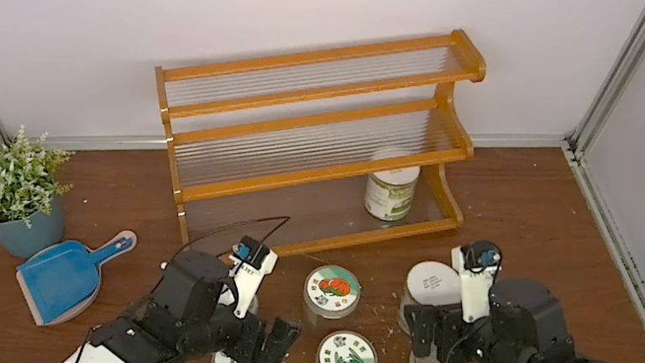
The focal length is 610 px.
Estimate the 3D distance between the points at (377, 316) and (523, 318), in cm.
40.1
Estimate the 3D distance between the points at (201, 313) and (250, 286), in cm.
10.3
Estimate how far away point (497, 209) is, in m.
1.123
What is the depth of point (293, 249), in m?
1.042
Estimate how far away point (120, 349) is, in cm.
59.8
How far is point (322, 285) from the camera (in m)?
0.926
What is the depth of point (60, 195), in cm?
100.0
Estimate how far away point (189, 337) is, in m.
0.670
